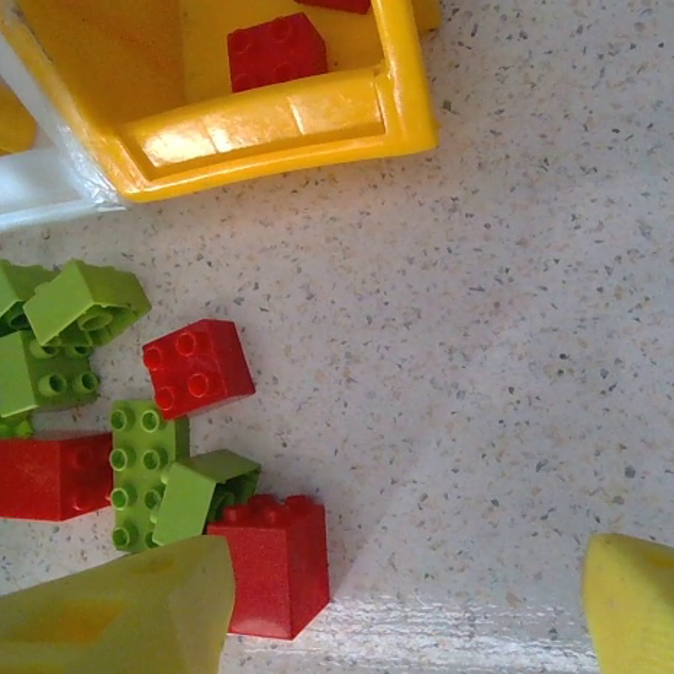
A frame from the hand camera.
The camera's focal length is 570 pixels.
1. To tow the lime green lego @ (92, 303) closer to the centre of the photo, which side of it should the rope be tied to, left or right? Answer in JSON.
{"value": "right"}
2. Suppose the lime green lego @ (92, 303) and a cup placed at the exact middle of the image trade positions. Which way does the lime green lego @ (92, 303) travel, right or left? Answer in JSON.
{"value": "right"}
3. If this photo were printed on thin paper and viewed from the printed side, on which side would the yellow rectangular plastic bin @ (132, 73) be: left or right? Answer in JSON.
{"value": "left"}
